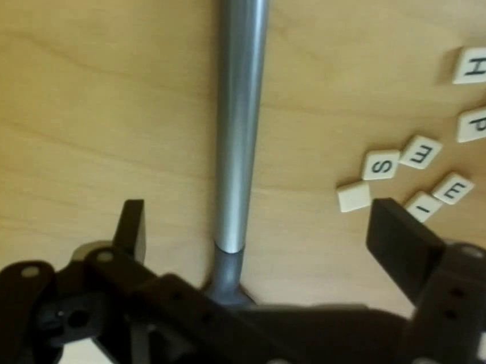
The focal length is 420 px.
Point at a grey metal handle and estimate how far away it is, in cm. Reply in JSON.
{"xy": [240, 27], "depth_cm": 19.5}
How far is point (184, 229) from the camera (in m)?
0.278
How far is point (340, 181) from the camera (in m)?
0.261
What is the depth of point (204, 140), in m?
0.239
